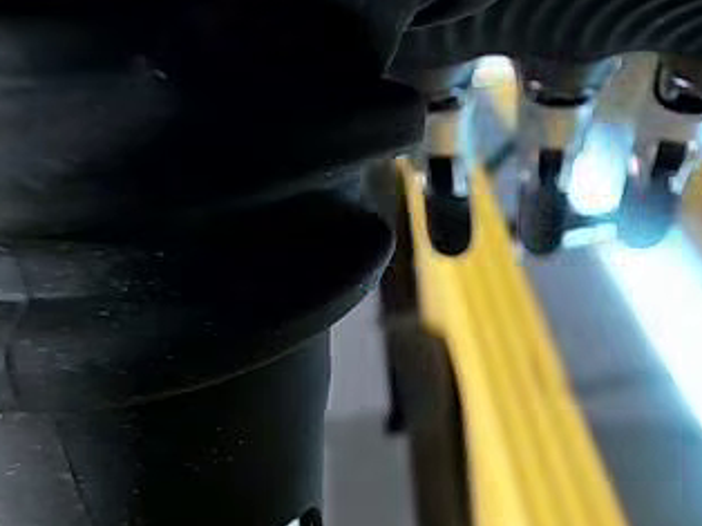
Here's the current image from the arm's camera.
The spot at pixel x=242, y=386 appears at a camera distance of 6.4 cm.
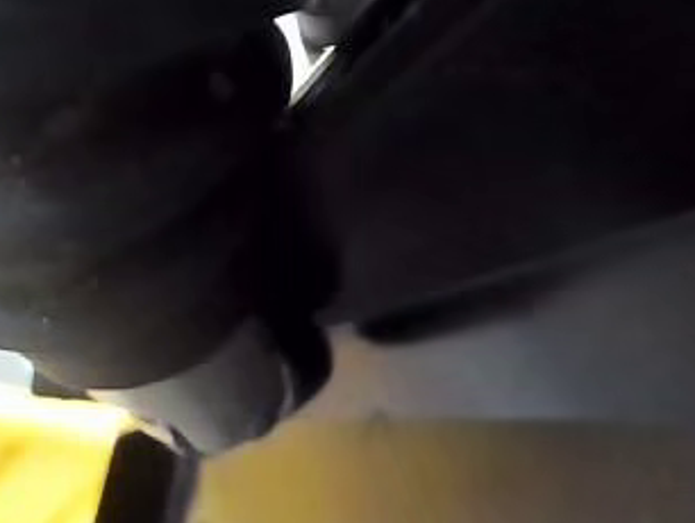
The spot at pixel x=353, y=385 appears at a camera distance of 10.9 cm.
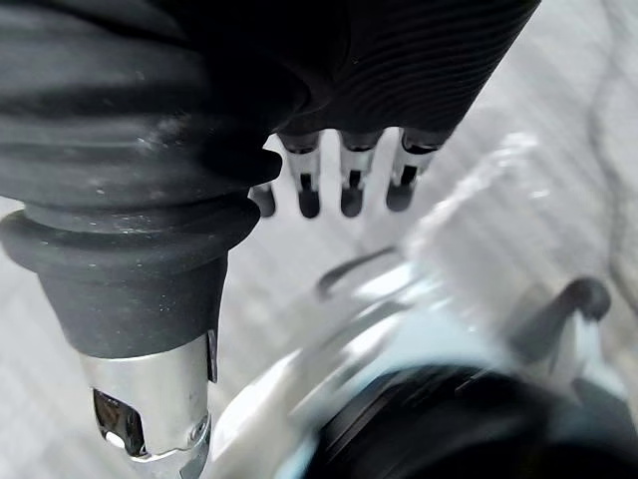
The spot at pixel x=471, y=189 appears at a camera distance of 53.9 cm.
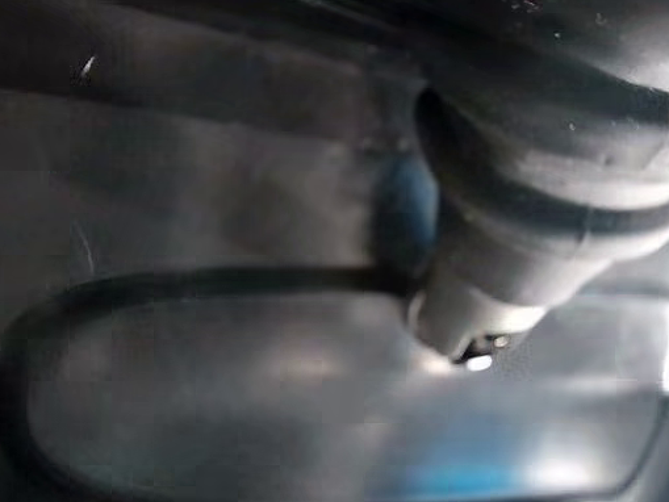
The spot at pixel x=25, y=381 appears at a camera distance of 12.3 cm.
